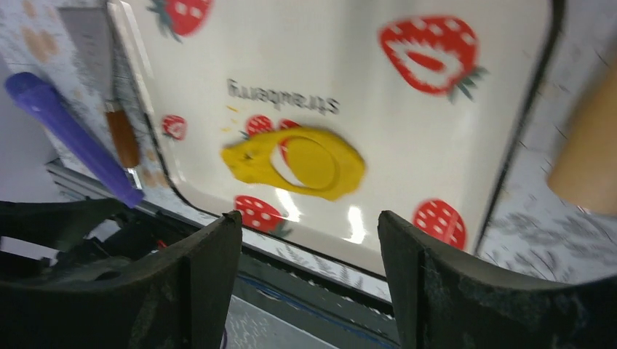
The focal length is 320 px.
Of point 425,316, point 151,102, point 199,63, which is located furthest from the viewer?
point 151,102

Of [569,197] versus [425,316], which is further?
[569,197]

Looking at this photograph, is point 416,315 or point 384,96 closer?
point 416,315

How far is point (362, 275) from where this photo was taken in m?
0.34

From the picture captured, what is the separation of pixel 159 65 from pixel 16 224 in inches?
7.50

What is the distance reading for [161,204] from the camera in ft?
1.58

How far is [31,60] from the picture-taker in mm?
443

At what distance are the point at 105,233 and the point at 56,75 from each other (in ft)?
0.93

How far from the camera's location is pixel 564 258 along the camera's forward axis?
0.22 metres

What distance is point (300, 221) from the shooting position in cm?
33.8

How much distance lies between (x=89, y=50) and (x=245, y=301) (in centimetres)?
40.7

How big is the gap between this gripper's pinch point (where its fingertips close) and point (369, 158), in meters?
0.12

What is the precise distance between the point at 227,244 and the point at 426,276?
0.07m

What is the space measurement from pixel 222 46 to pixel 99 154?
31.9 cm

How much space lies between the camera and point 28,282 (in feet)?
0.90

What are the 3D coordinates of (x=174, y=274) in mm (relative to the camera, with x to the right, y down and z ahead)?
(-34, 24, 78)

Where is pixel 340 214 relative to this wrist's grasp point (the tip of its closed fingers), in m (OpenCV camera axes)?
(0.028, 0.017, 0.154)

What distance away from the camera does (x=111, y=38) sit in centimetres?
33.2

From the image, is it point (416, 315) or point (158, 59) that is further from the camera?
point (158, 59)

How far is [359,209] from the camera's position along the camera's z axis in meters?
0.29

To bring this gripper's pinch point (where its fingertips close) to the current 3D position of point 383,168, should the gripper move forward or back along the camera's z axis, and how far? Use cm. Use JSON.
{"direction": "forward", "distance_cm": 10.3}

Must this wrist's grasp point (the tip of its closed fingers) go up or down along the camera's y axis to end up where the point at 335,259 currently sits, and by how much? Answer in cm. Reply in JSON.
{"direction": "down", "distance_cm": 6.5}

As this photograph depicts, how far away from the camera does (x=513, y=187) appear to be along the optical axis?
0.21 m

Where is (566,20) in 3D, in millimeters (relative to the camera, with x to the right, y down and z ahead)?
(129, -80, 157)

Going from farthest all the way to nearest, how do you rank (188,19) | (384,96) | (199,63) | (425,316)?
(199,63), (188,19), (384,96), (425,316)

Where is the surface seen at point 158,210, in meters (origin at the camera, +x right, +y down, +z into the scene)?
(-0.248, 0.053, 0.510)

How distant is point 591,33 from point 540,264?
0.528 ft
